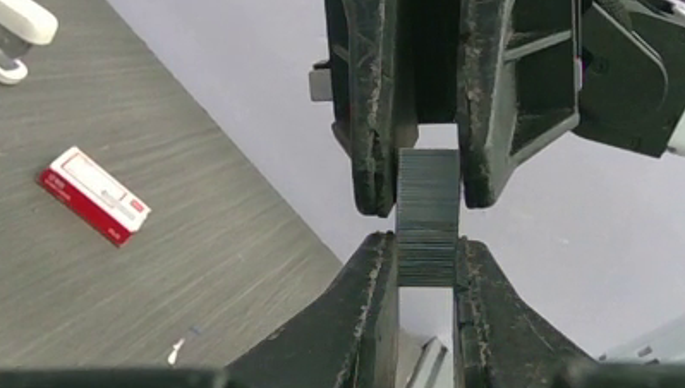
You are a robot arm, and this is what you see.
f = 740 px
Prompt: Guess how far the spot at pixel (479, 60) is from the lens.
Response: 14.1 cm.

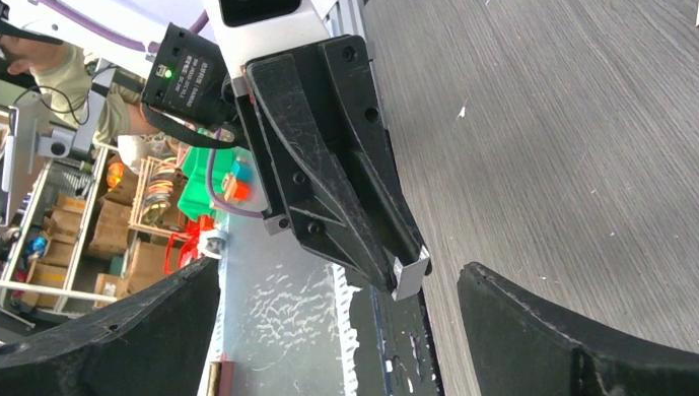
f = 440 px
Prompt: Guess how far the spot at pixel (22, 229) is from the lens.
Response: 321.4 cm.

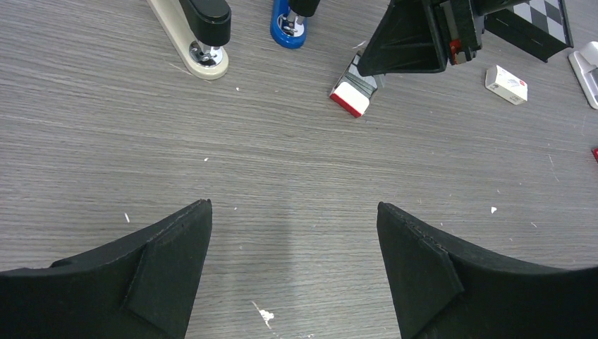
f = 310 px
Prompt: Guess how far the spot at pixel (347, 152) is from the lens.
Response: 29.0 cm.

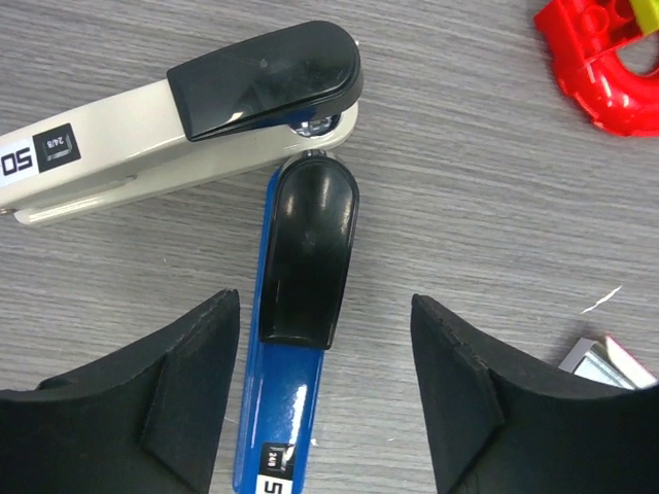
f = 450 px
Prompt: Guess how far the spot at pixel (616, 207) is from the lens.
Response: 22.3 cm.

